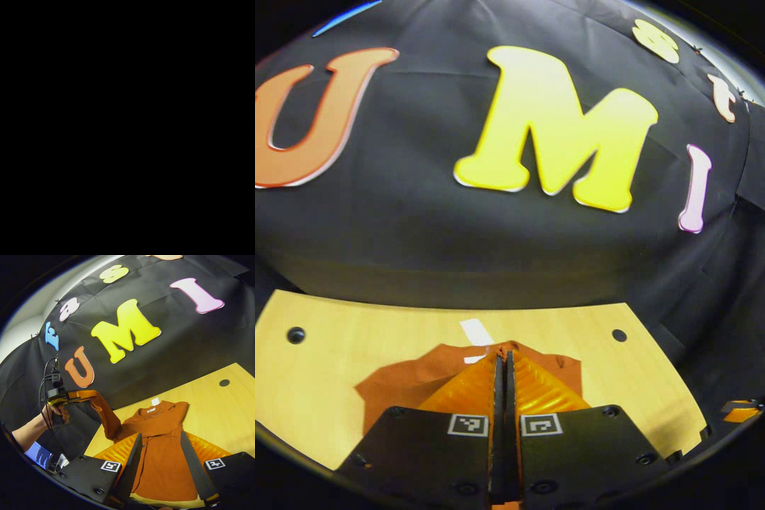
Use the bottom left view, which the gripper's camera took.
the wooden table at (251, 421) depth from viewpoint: 17 cm
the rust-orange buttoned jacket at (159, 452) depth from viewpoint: 34 cm
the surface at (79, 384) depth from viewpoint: 89 cm
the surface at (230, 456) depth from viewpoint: 4 cm
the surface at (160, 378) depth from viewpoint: 66 cm
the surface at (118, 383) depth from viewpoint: 79 cm
